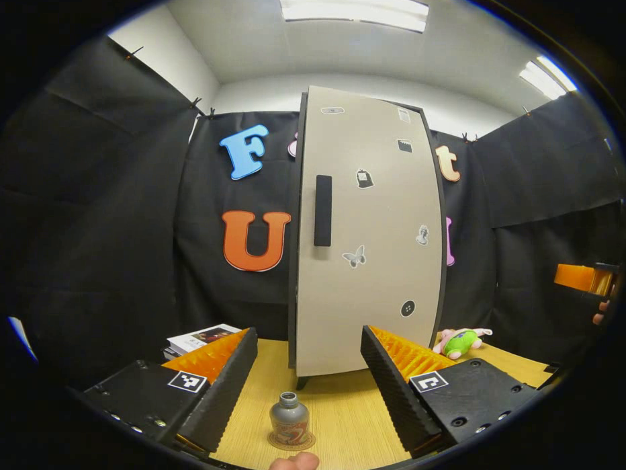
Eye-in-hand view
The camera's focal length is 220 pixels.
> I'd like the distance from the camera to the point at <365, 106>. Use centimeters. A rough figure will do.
44 cm
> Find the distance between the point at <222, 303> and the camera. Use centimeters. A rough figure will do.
82 cm
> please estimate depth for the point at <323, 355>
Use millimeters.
356 mm
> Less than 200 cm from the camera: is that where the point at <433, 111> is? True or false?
true
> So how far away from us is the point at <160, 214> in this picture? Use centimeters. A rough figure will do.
73 cm
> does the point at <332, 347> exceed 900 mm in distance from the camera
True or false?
false
